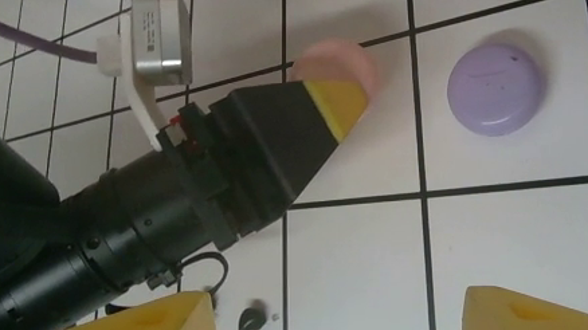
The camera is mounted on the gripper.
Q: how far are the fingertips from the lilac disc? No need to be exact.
approximately 205 mm

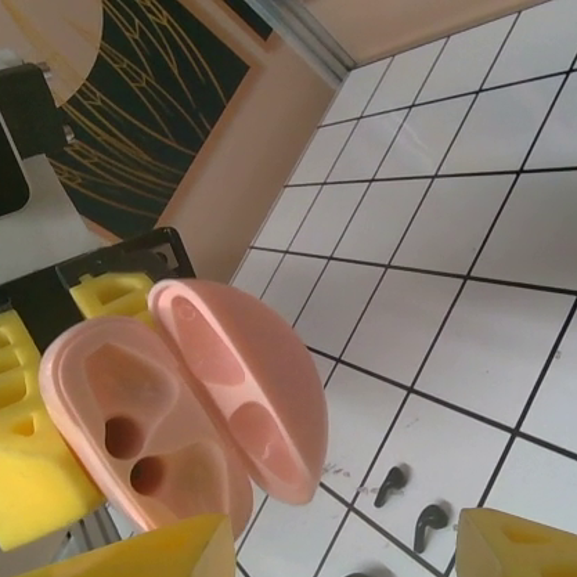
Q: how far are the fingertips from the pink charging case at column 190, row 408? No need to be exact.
approximately 40 mm

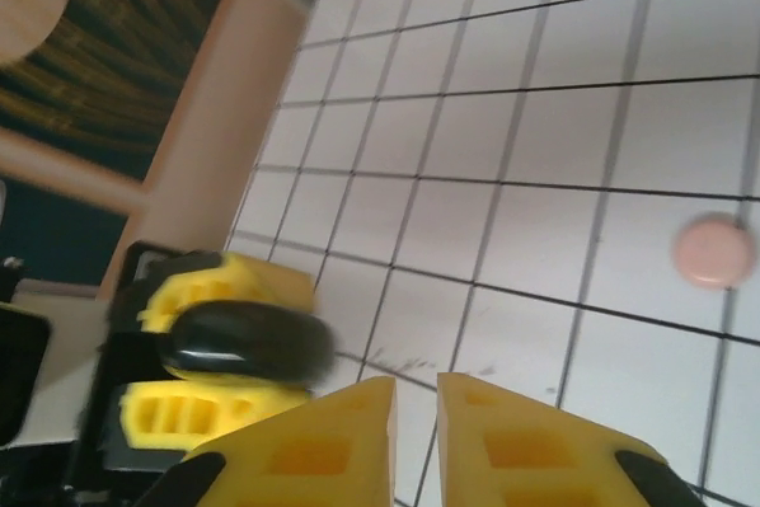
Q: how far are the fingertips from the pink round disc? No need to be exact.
approximately 325 mm

